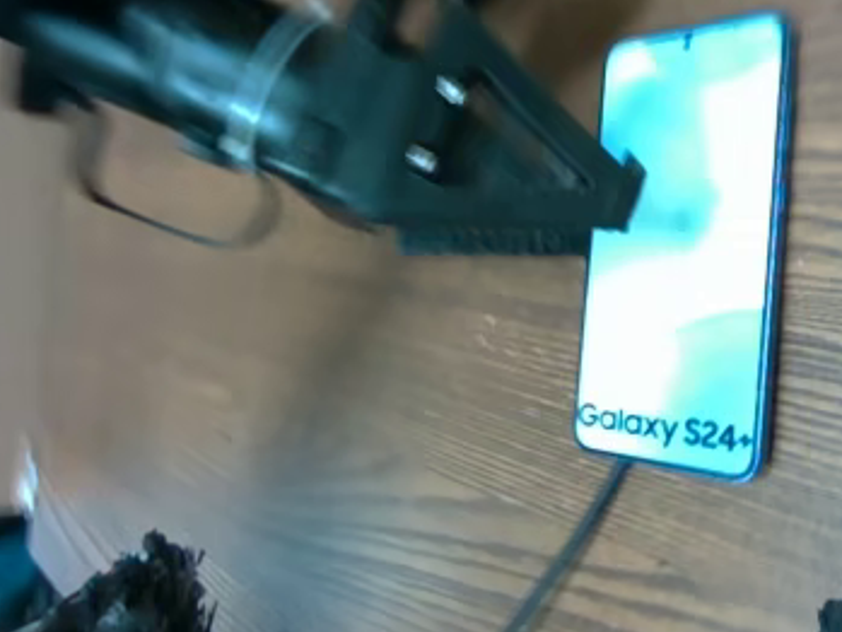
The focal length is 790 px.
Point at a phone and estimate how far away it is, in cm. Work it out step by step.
Pixel: (681, 295)
Edges: (669, 464), (702, 26)
Size in the image = sqrt((702 - 669)^2 + (464 - 26)^2) = 439 px
Physical size ≈ 15.7 cm
Depth = focal length * physical size / size in the image = 790 * 15.7 / 439 = 28.3 cm
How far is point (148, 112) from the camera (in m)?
0.261
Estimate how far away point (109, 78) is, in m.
0.253
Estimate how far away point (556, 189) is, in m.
0.234
